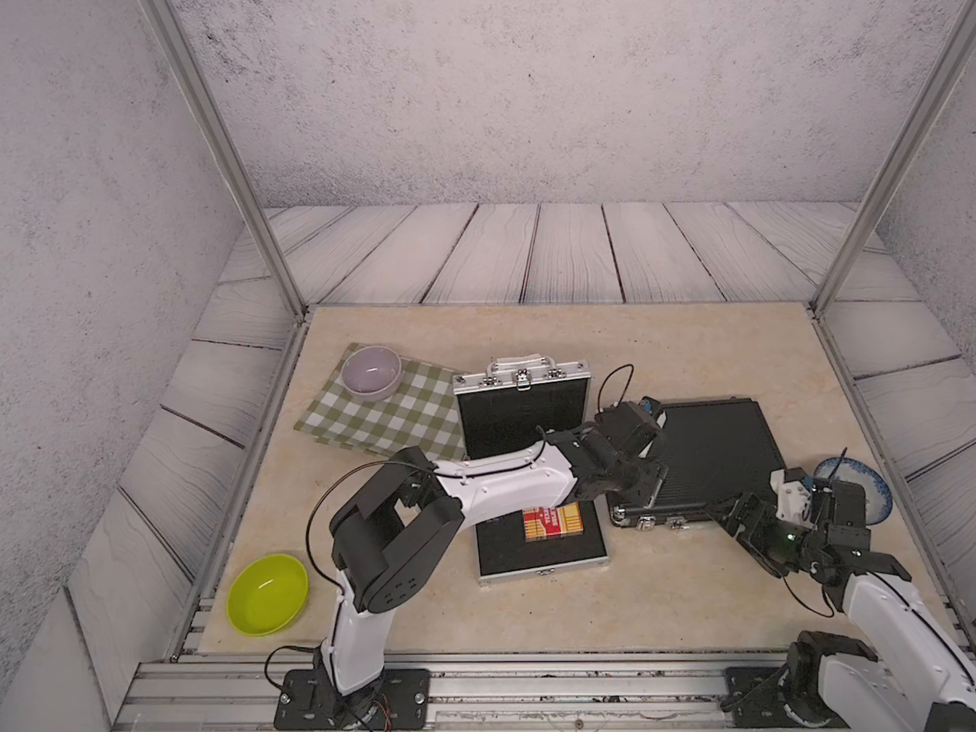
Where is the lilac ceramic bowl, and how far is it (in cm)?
(369, 374), 108.1 cm
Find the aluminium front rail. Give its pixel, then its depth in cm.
(475, 698), 75.8 cm
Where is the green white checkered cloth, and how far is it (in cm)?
(425, 412), 105.2 cm
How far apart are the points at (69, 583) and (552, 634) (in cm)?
61.3
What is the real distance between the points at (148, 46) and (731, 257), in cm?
108.1
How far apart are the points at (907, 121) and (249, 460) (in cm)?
132.0
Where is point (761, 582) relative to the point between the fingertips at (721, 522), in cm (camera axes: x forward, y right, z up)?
-2.6, 5.1, -8.3
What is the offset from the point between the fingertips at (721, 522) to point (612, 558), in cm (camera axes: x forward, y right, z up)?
-0.1, -17.1, -5.6
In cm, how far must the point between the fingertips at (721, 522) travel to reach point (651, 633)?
19.9
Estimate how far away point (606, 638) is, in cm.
80.2
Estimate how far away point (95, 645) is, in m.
0.693
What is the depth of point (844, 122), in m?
0.953
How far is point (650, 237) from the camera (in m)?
1.137
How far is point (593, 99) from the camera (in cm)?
92.6
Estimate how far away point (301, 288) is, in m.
1.233
